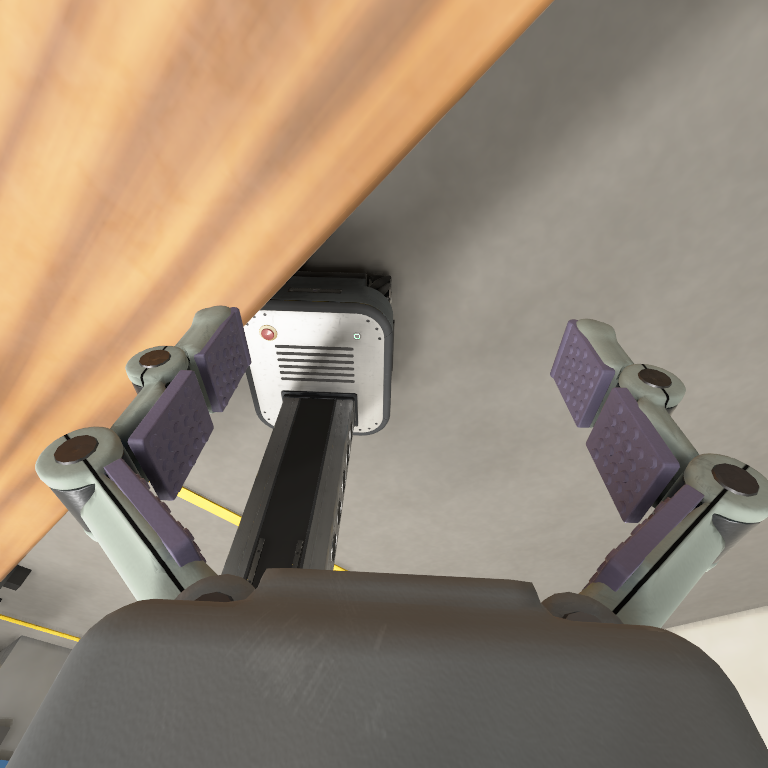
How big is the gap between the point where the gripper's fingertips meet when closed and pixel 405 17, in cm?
16.9

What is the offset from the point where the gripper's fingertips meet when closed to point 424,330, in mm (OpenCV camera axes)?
(126, -159, 1177)

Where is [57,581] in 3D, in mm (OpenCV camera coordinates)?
(-2132, 1290, 2648)

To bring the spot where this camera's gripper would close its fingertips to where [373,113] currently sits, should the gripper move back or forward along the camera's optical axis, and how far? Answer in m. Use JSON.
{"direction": "forward", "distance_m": 0.080}

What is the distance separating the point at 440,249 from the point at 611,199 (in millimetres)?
448

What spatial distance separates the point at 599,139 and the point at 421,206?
17.34 inches

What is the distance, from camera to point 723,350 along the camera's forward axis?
1.314 meters

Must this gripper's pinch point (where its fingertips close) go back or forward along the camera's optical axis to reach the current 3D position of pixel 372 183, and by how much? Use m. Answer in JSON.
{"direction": "forward", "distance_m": 0.104}

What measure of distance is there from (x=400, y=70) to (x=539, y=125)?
93.5 centimetres

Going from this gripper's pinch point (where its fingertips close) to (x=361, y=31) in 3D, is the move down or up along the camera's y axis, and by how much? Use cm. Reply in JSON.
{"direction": "up", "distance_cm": 15.7}

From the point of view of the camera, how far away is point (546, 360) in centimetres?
137.0

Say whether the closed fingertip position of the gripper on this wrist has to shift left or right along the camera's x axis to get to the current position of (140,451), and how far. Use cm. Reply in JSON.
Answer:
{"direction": "left", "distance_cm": 5.9}

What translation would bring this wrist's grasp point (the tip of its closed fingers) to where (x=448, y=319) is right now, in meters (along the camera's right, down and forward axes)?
(0.199, -0.190, 1.147)

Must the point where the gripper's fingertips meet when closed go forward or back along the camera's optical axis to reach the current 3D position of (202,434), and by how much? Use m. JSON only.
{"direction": "back", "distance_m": 0.026}

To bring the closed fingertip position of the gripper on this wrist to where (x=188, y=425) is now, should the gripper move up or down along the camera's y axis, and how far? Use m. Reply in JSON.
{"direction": "down", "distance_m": 0.026}

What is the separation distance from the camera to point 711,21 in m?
0.823

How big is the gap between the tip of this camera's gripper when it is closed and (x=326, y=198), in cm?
15.2

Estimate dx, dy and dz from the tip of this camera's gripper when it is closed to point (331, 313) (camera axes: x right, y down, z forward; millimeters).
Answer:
(-136, -160, 869)

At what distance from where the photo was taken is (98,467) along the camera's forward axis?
81mm

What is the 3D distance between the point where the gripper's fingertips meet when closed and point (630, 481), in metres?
0.078
